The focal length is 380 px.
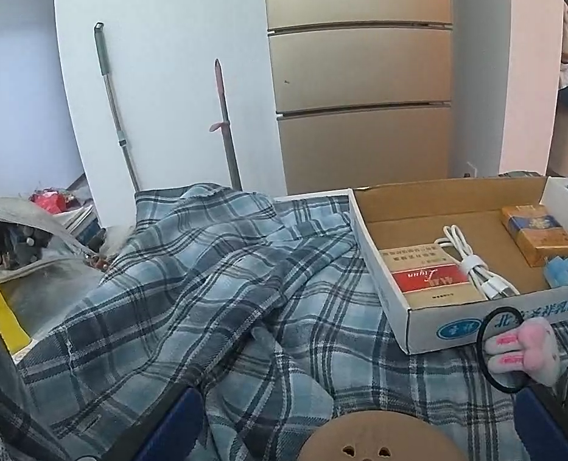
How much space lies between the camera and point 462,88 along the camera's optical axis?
1361 mm

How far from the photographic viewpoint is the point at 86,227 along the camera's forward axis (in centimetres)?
43.0

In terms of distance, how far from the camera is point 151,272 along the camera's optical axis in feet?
0.920

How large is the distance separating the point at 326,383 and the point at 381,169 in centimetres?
98.2

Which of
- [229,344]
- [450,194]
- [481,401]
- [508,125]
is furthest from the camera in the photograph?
[508,125]

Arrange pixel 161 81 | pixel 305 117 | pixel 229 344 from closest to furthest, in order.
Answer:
pixel 229 344, pixel 305 117, pixel 161 81

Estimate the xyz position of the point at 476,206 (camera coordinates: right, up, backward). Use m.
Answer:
(0.203, 0.030, -0.361)

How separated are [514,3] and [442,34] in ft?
1.124

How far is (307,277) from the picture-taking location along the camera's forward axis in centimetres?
30.6

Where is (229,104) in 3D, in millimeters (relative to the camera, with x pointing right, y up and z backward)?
(-238, 520, -1487)

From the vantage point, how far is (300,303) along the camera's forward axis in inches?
10.94

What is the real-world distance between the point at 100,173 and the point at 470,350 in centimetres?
173.2

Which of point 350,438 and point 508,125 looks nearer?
point 350,438

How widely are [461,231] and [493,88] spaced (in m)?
1.111

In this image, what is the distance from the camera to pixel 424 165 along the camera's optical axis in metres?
1.099

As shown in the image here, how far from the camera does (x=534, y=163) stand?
1.177 metres

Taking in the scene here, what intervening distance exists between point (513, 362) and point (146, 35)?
5.308 feet

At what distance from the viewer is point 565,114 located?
110.0cm

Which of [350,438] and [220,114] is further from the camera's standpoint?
[220,114]

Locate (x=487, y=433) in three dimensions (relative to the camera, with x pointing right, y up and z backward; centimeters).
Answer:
(10.5, -10.7, -15.5)

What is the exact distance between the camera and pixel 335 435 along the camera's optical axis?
0.494 feet

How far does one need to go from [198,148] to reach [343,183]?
0.742 meters

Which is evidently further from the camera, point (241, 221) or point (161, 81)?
point (161, 81)
